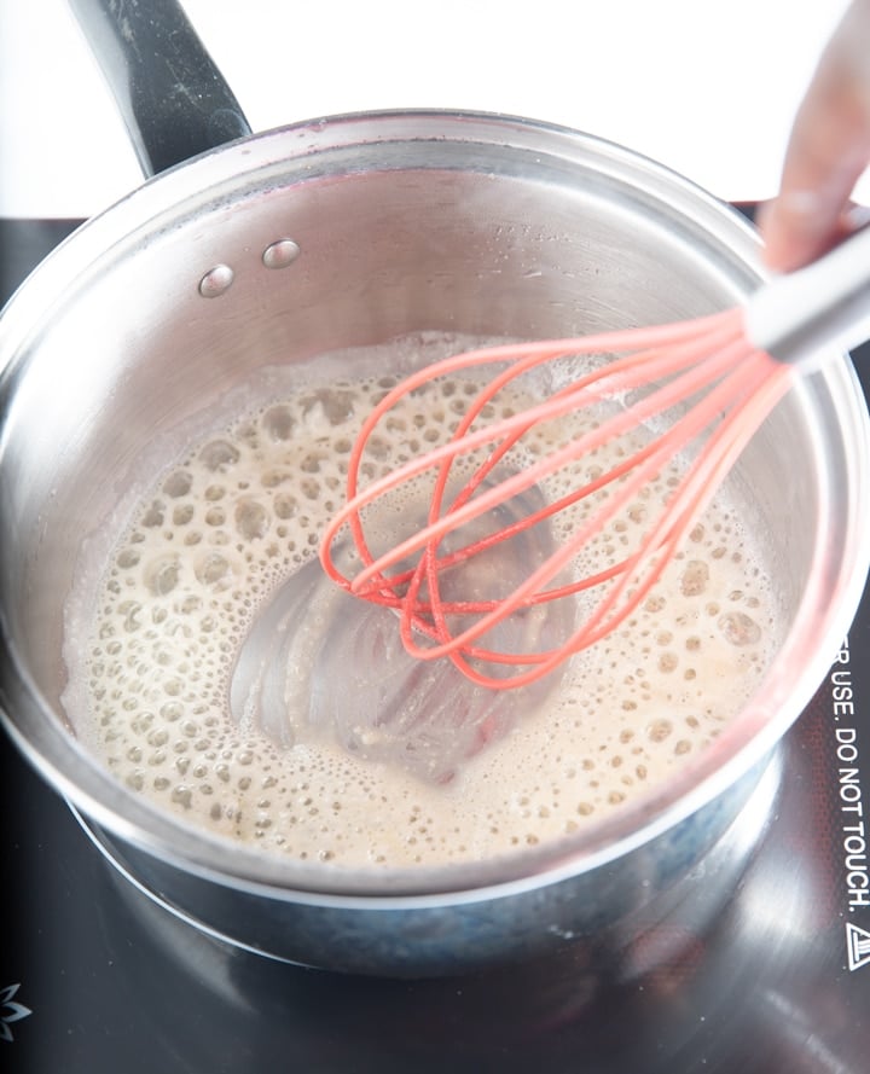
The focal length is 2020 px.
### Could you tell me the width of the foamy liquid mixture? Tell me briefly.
Around 16.6 cm across.

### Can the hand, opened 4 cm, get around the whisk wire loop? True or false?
False.

